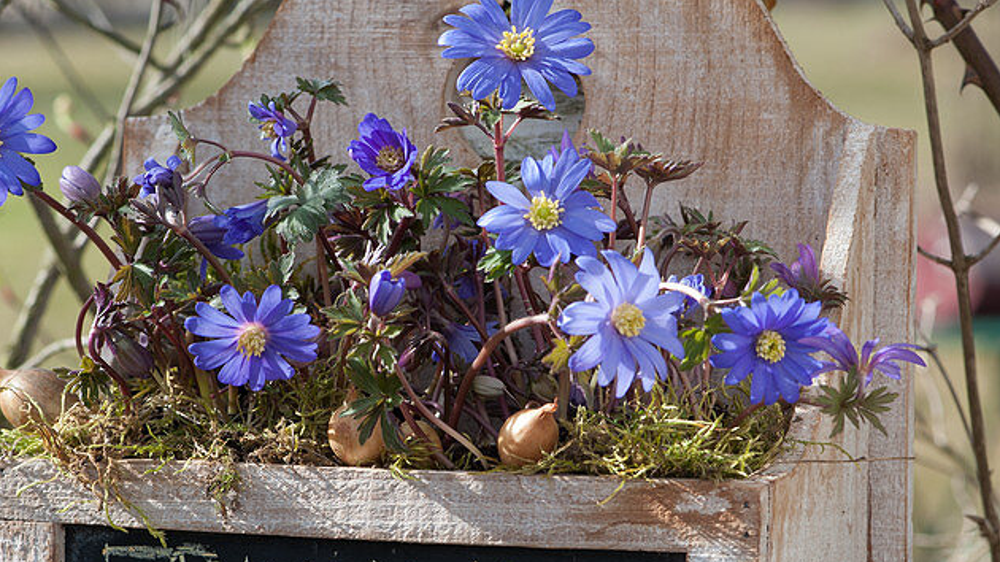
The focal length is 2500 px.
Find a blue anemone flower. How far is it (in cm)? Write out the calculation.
Pixel: (518, 46)
Endpoints: (440, 42), (591, 51)
Size in the image = sqrt((591 - 440)^2 + (51 - 42)^2) = 151 px
Actual size ≈ 5.0 cm
Distance = focal length * actual size / size in the image = 2500 * 5.0 / 151 = 82.8 cm
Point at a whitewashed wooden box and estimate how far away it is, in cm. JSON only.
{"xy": [740, 542], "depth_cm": 77.8}
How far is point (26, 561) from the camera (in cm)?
84.6
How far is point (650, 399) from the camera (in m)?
0.803
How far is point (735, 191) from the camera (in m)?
0.888
